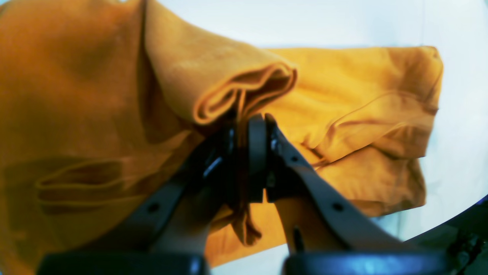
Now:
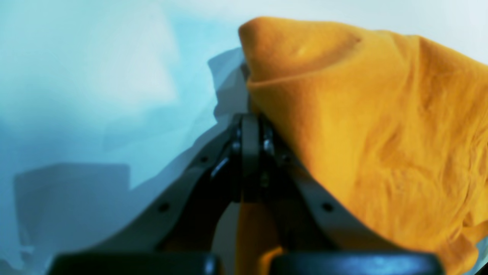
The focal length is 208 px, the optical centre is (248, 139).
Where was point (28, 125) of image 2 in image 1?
out of view
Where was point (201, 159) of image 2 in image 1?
on the gripper
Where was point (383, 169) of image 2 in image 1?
hidden
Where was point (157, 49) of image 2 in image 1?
out of view
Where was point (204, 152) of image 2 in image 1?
on the gripper
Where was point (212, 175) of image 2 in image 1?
on the gripper
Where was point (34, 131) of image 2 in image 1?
out of view
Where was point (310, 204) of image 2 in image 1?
on the gripper
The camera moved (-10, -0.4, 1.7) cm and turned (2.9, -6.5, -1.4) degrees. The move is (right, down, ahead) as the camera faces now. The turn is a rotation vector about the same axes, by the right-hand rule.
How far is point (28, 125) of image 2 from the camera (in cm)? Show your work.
Match in image 1: out of view, so can't triangulate
Depth ~ 9.2 cm
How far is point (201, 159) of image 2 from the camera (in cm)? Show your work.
Match in image 1: it moves with the camera, so can't triangulate
Depth ~ 8.9 cm
